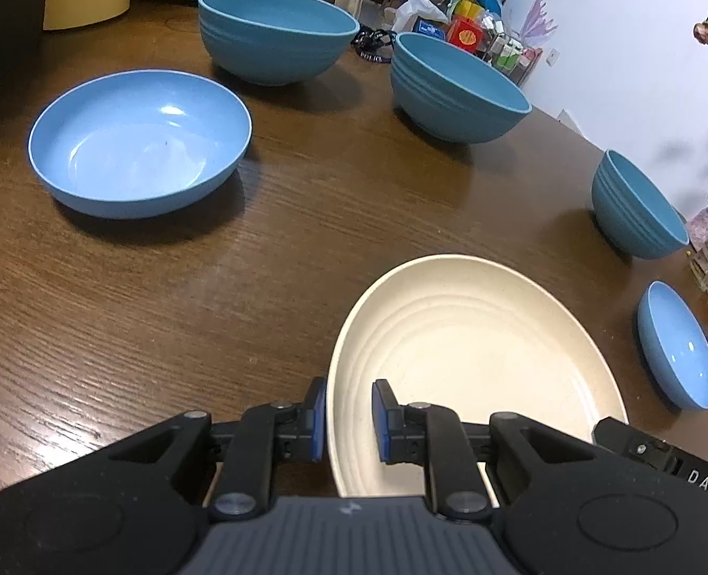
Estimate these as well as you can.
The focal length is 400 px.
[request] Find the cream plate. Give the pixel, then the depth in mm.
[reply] (471, 356), 215 millimetres
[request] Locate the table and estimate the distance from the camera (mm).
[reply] (142, 308), 177 millimetres
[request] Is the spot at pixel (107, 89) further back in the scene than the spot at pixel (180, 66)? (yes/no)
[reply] no
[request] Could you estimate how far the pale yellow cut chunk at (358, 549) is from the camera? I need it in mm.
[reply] not visible
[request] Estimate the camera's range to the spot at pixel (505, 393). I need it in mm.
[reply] 208 millimetres
